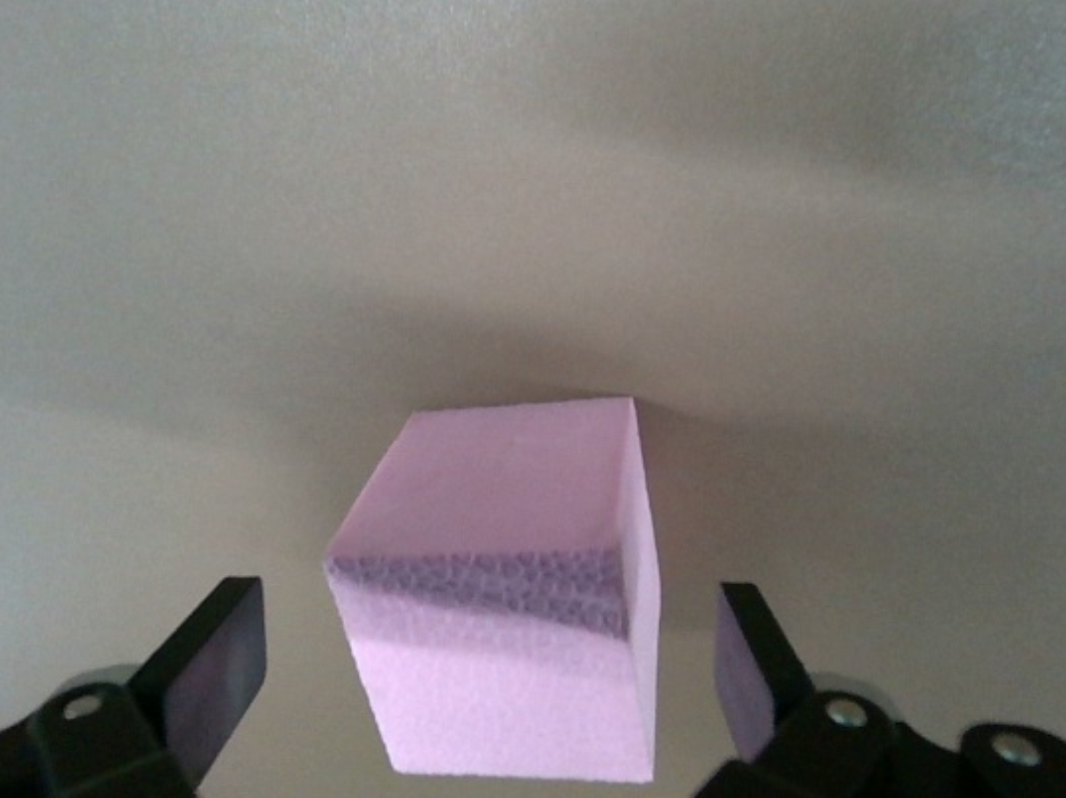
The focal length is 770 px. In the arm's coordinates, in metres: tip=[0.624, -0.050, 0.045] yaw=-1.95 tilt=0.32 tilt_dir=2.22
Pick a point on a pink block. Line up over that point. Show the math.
Pink block: at (491, 558)
Where the gripper would land: (491, 621)
Gap right in the picture ≈ 0.004 m
Gap up in the picture ≈ 0.027 m
Picture right, in the arm's axes = (cos(yaw), sin(yaw)) = (cos(-1.95), sin(-1.95)) = (-0.370, -0.929)
Picture up, in the arm's axes = (-sin(yaw), cos(yaw)) = (0.929, -0.370)
Move = gap right × picture right + gap up × picture up = 0.004 × (-0.370, -0.929) + 0.027 × (0.929, -0.370) = (0.024, -0.014) m
Goal = tip + move = (0.624, -0.050) + (0.024, -0.014) = (0.648, -0.064) m
Length of the move = √(0.024² + (-0.014)²) = 0.028 m
Already lined up (within 0.02 m)? 0.028 ≥ 0.02, so no
